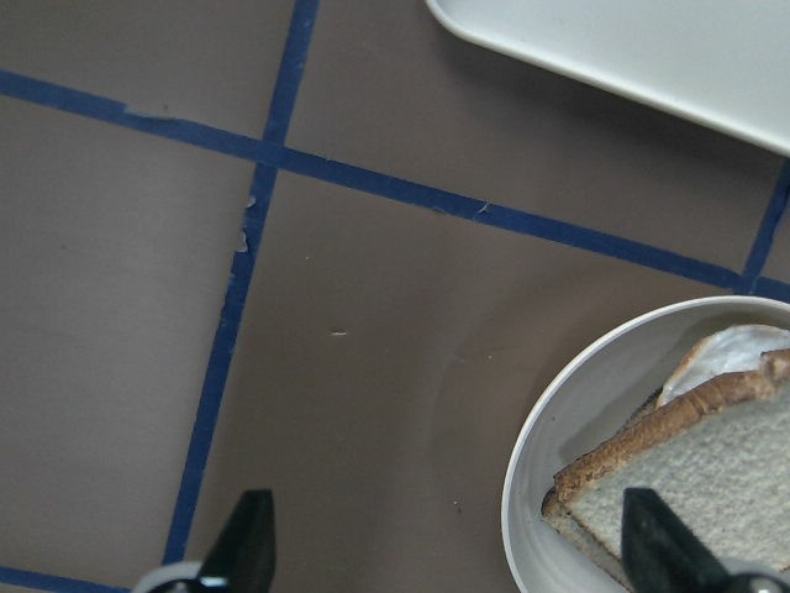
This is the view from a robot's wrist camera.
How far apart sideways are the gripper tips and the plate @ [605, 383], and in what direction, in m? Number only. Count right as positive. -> +0.086
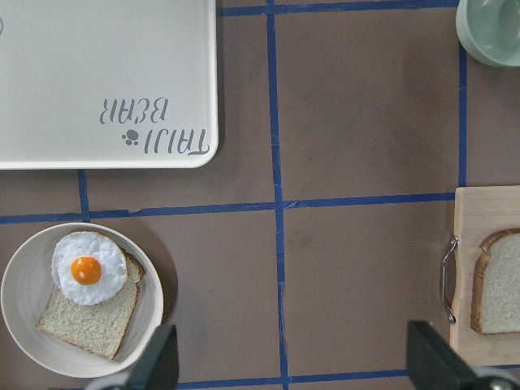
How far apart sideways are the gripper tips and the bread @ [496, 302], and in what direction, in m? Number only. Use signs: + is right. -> +0.283
